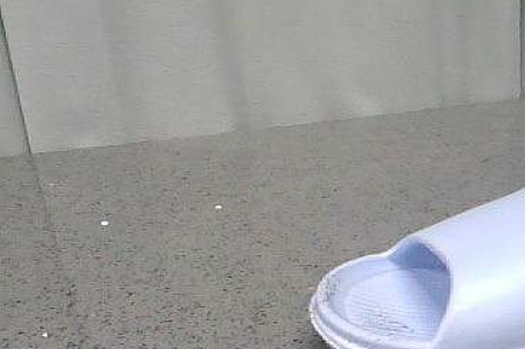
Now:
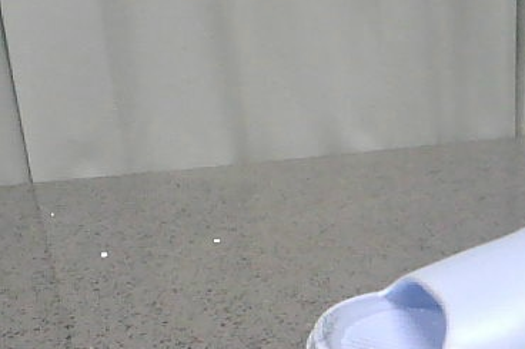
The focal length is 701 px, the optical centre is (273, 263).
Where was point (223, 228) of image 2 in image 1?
[224, 195]
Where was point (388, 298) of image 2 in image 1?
[392, 259]
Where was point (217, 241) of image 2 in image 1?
[218, 207]
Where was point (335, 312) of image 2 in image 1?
[338, 274]
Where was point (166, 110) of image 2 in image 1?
[164, 77]
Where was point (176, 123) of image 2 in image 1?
[175, 91]
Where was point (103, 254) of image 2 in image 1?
[103, 222]
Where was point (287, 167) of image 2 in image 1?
[288, 134]
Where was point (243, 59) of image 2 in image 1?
[241, 23]
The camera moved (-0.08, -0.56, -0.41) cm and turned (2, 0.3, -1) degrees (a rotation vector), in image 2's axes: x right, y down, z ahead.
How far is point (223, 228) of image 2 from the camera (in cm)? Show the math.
Same point in image 1: (224, 195)
Lens distortion: small
Corrected for the turn = (224, 195) rotated by (-2, -0.3, 1) degrees = (221, 219)
Shift in y = 219 - 228 = -9 px, too small to triangulate
Depth by eye: about 47.4 cm
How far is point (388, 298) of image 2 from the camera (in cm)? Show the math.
Same point in image 1: (392, 259)
Lens distortion: small
Corrected for the turn = (392, 259) rotated by (-2, -0.3, 1) degrees = (388, 286)
Shift in y = 286 - 298 = -12 px
Pixels from centre = 286 - 263 = 23 px
Depth = (focal length * move down - pixels from centre * move ahead) / shift = (701 * (-0.56) - 23 * (-0.41)) / (-12) = (-392.56 - (-9.43)) / (-12) = -383.13 / (-12) = 31.9 cm
